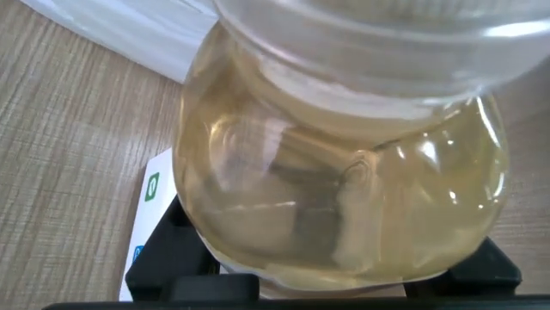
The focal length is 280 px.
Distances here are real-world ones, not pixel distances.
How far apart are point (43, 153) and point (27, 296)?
0.229 feet

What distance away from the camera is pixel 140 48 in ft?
0.642

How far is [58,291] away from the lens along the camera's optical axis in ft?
0.455

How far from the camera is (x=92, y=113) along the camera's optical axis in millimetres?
170

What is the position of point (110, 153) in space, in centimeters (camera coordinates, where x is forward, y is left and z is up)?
(17.0, 10.0, 0.0)

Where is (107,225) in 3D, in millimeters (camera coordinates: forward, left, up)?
(159, 95, -40)

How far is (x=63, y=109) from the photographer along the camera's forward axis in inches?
6.31

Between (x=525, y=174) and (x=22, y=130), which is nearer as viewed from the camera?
(x=22, y=130)

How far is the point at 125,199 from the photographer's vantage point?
16.9 cm

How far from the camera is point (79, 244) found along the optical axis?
149mm

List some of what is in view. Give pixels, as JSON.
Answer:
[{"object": "bottle", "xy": [345, 164]}, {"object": "scanner", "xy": [155, 225]}]

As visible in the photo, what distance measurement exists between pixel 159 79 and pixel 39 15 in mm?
74

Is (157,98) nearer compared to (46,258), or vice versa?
(46,258)

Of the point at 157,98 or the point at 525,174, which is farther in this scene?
the point at 525,174

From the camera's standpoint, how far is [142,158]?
0.182 meters

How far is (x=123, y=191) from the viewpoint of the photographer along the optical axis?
16.9 centimetres

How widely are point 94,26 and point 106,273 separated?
15.4 centimetres

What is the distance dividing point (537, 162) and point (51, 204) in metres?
0.372
